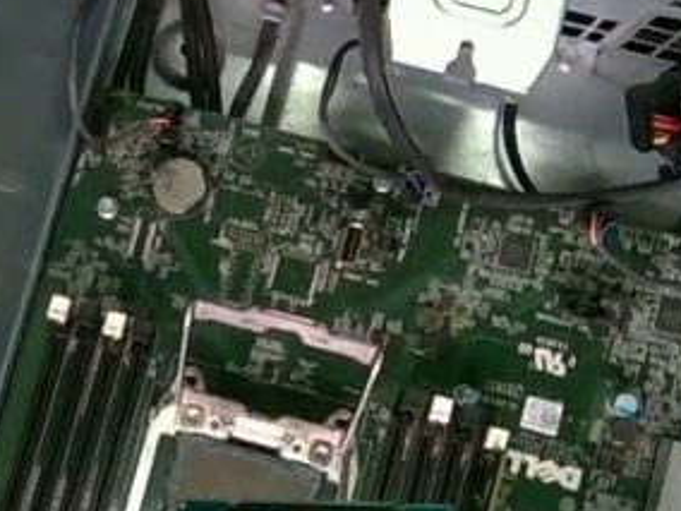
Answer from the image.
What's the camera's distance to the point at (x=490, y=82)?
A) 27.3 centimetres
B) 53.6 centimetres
A
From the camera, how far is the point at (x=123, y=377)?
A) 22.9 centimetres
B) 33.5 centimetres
B
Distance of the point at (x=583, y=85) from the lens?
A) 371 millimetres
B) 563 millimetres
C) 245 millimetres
A
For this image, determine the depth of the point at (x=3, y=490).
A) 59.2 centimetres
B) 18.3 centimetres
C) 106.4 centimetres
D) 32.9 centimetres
D
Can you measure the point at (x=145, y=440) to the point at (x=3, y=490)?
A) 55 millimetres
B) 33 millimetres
A
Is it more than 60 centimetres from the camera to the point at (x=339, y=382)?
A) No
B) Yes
A
